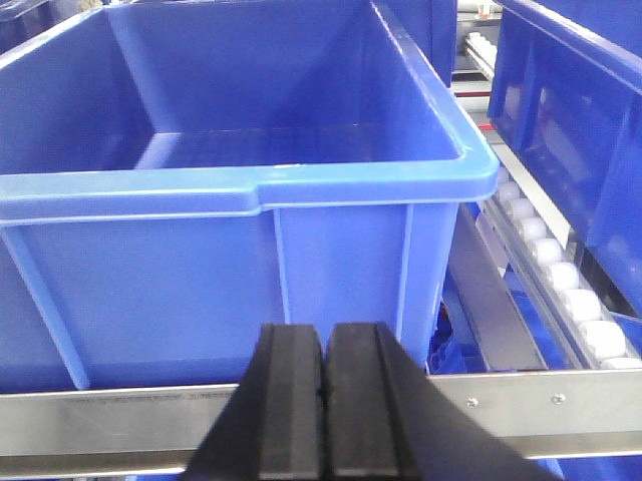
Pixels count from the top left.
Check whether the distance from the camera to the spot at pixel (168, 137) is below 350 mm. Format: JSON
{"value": false}
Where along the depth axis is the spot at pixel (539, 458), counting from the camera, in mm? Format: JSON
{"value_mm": 356}
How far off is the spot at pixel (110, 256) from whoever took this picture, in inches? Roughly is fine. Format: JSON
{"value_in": 10}
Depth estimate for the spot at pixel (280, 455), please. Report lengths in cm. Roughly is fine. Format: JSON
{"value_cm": 7}
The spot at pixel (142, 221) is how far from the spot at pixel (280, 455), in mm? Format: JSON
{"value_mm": 192}
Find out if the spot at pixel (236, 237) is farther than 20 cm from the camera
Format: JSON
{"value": true}
